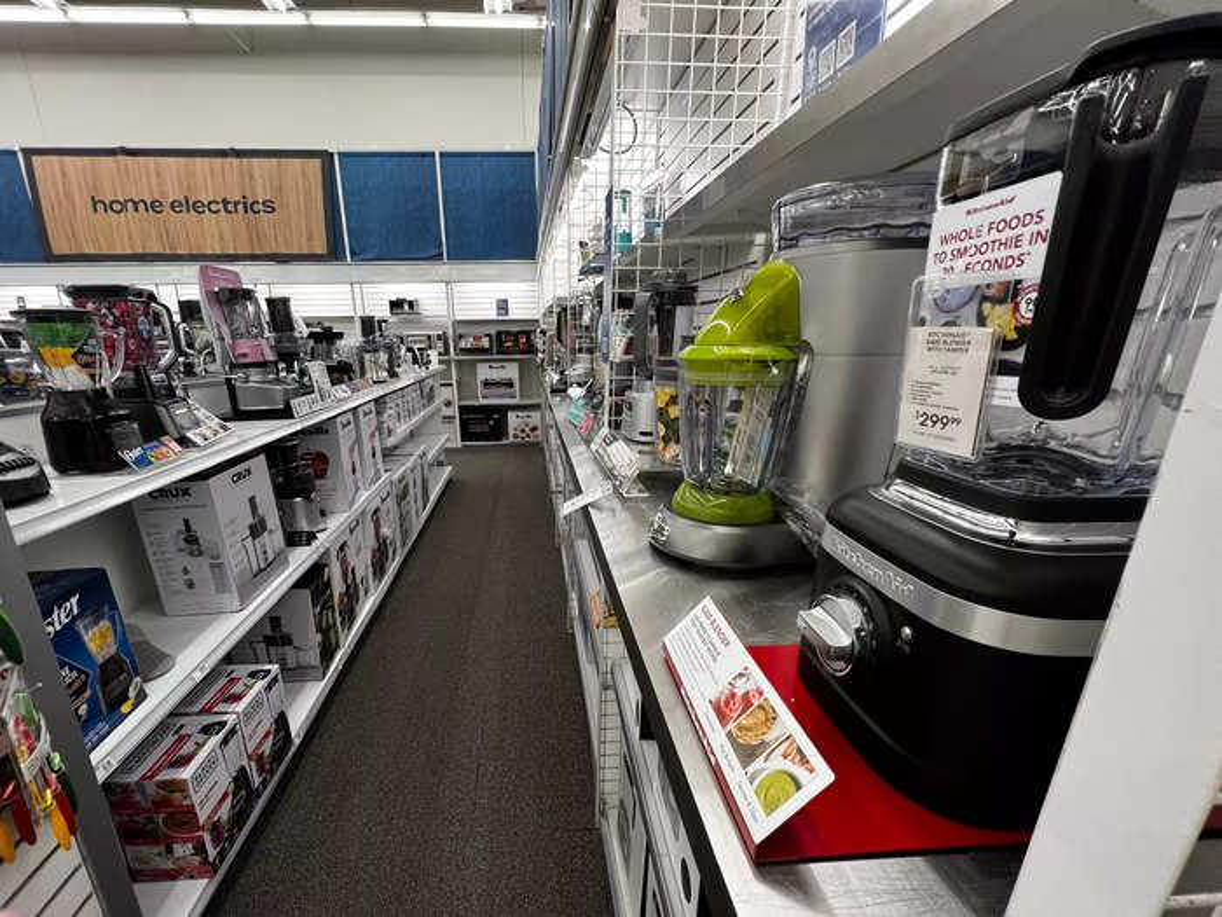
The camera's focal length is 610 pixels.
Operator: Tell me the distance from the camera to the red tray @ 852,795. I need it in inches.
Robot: The depth is 21.7 inches.
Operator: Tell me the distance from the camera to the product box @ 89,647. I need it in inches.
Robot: The depth is 45.1 inches.
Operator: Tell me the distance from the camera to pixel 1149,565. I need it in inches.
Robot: The depth is 13.8 inches.
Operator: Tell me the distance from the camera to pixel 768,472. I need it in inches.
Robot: The depth is 38.9 inches.
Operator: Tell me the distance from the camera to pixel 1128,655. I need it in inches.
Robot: The depth is 14.1 inches.
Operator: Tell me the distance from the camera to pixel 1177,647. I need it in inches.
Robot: The depth is 13.4 inches.
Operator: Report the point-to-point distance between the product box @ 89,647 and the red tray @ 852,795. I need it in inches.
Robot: My estimate is 52.5 inches.
